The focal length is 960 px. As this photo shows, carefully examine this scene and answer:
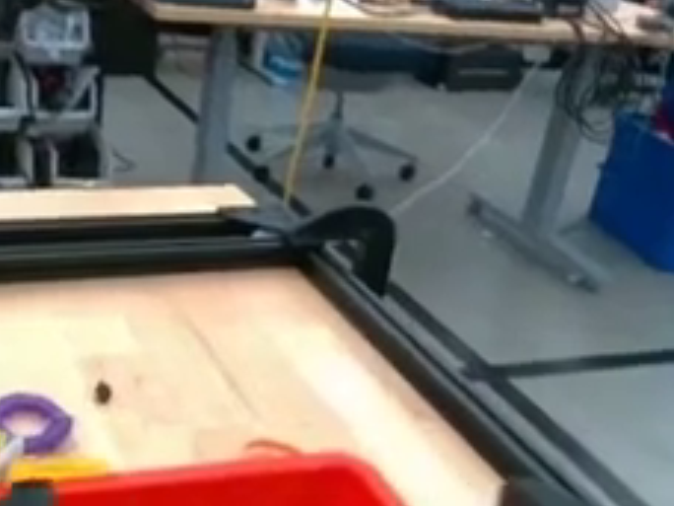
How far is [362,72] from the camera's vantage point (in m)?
4.017

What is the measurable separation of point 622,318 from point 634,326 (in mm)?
64

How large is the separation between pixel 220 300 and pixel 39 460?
0.241m

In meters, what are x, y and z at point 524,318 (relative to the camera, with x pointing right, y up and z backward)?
(0.543, -0.200, -2.957)

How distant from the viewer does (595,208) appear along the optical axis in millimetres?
3869

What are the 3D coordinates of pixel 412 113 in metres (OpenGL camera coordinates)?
(0.335, 0.652, -4.774)

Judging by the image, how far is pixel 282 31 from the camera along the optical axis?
7.990ft

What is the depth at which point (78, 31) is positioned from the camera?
2269mm

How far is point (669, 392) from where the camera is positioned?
8.728ft

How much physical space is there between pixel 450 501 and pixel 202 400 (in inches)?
6.20

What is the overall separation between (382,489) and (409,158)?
3.875m

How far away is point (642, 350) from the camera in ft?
9.400

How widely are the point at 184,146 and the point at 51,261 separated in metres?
3.014

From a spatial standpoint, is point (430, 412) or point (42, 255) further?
point (42, 255)

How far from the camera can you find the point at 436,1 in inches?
115.64

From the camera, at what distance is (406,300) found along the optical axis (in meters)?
2.932

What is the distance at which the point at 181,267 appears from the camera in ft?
2.399

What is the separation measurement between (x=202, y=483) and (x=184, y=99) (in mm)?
4150

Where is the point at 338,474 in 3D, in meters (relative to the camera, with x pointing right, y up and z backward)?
(0.000, -0.048, -0.205)
